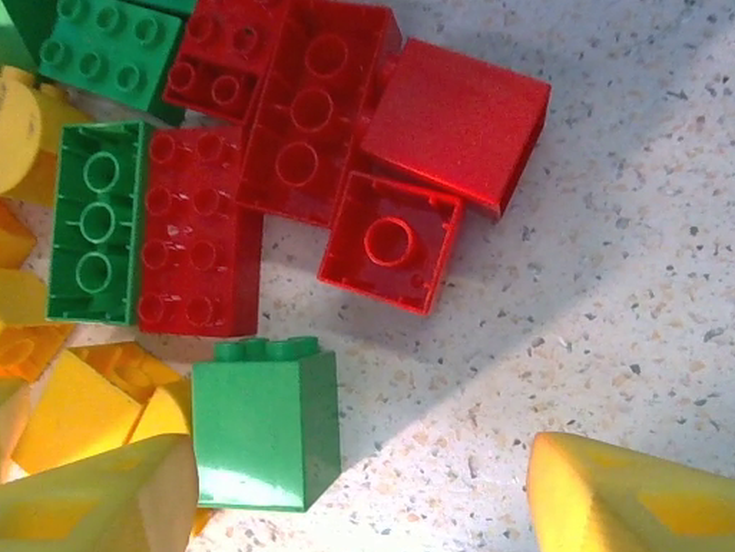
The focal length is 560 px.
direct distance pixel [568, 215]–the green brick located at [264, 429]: 10.2 centimeters.
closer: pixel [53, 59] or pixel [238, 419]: Pixel [238, 419].
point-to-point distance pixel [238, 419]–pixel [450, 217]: 7.8 centimeters.
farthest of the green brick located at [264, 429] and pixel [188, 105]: Pixel [188, 105].
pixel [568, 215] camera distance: 16.0 centimeters.
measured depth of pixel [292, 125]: 16.3 centimeters.
